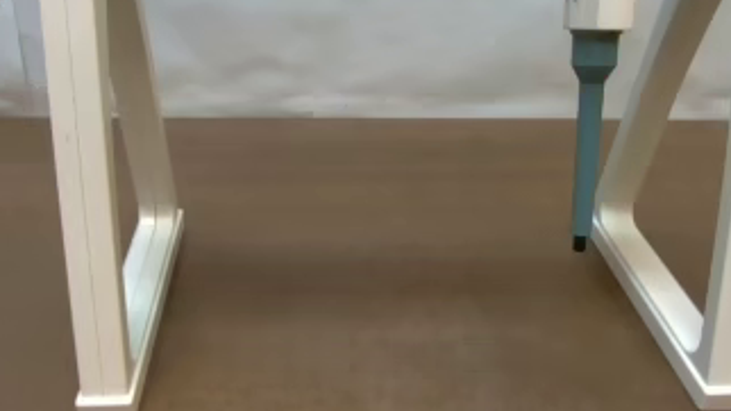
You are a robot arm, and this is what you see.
what is distance of the surface at x=471, y=330 to the camera
[cm] Digits only.

40.0

how far away is the surface at x=80, y=328 from the camera in this shot
[cm] Digits only.

31.9

I'm trying to figure out if the surface at x=80, y=28 or the surface at x=323, y=62 is closer to the camera. Which?

surface at x=80, y=28

What's the range from the camera to the surface at x=675, y=341 in cm? Digits only.

37.2

Out of the surface at x=264, y=316 and the surface at x=253, y=42, which is closer in?

surface at x=264, y=316

Quick check: how far is the surface at x=323, y=62 from the surface at x=80, y=328 in cm? Digits only.

35.6

how far is the surface at x=471, y=330 from the surface at x=253, y=42 in real life
[cm] Digits only.

32.4

